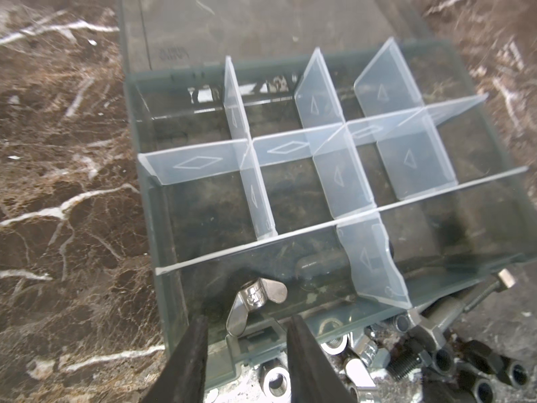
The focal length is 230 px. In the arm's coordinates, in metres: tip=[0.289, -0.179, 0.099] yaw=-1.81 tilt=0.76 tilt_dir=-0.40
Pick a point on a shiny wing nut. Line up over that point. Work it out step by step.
Shiny wing nut: at (263, 290)
Going straight down, the gripper lands at: (230, 306)
Error right in the image ≈ 0.026 m
Error up in the image ≈ 0.009 m
Image right, in the arm's axes = (cos(yaw), sin(yaw)) = (cos(-1.81), sin(-1.81)) = (-0.237, -0.972)
Image up, in the arm's axes = (-sin(yaw), cos(yaw)) = (0.972, -0.237)
Move = error right * image right + error up * image up = 0.026 * (-0.237, -0.972) + 0.009 * (0.972, -0.237) = (0.003, -0.027) m
New position = tip + move = (0.289, -0.179) + (0.003, -0.027) = (0.292, -0.206) m
Distance to move = sqrt(0.003^2 + (-0.027)^2) = 0.027 m
Already lined up (within 0.02 m)? 0.027 >= 0.02, so no
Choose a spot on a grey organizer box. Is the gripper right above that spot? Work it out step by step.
Grey organizer box: at (187, 170)
Going straight down, the gripper lands at: (230, 306)
Error right in the image ≈ -0.034 m
Error up in the image ≈ 0.095 m
Image right, in the arm's axes = (cos(yaw), sin(yaw)) = (cos(-1.81), sin(-1.81)) = (-0.237, -0.972)
Image up, in the arm's axes = (-sin(yaw), cos(yaw)) = (0.972, -0.237)
Move = error right * image right + error up * image up = -0.034 * (-0.237, -0.972) + 0.095 * (0.972, -0.237) = (0.100, 0.011) m
New position = tip + move = (0.289, -0.179) + (0.100, 0.011) = (0.389, -0.168) m
Distance to move = sqrt(0.100^2 + 0.011^2) = 0.101 m
Lined up (within 0.02 m)? 0.101 >= 0.02, so no
